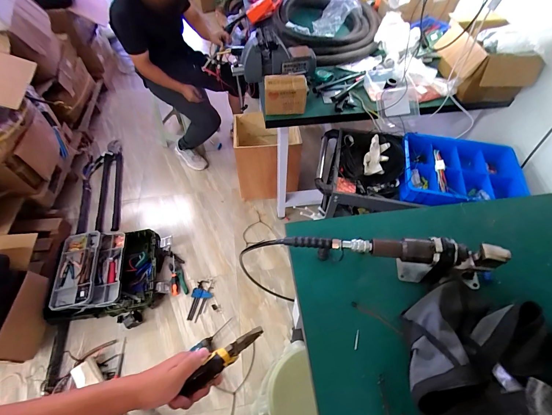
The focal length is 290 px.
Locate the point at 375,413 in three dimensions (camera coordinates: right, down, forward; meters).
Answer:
(0.190, 0.392, 0.544)

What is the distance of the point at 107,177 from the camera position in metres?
1.97

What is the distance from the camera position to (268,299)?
1498 mm

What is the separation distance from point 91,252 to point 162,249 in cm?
33.6

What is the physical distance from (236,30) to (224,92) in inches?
14.38

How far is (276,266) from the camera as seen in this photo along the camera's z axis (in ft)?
5.18

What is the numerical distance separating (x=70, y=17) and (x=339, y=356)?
2601 millimetres

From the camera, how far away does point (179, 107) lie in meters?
1.64

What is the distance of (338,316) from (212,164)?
158.5 centimetres

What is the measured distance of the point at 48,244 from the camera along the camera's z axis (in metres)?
1.53

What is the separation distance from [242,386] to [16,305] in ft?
3.61

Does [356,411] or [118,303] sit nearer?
[356,411]

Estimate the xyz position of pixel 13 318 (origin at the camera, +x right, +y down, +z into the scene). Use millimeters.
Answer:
(-1181, 498, 1284)

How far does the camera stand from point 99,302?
134.2cm

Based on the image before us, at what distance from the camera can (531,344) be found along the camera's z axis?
0.54 metres

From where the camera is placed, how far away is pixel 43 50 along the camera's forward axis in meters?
1.66

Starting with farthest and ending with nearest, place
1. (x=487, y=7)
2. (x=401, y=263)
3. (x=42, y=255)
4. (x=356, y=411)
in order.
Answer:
(x=42, y=255) → (x=487, y=7) → (x=401, y=263) → (x=356, y=411)

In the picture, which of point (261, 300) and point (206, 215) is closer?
point (261, 300)

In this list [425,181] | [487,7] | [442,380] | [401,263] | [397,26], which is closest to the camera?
[442,380]

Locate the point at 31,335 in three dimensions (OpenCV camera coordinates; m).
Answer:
(-1.105, 0.578, 1.293)

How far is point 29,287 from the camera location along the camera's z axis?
1.36 m

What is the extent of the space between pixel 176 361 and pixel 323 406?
324 mm

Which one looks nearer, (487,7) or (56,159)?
(487,7)
